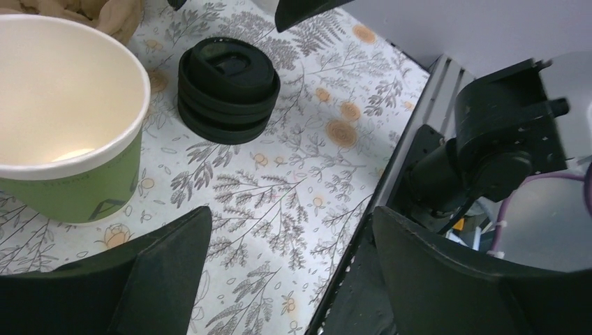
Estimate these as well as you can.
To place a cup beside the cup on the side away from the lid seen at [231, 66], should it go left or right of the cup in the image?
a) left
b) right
a) left

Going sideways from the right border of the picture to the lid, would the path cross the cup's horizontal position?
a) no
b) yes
a) no

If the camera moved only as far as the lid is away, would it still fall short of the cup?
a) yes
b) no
b) no

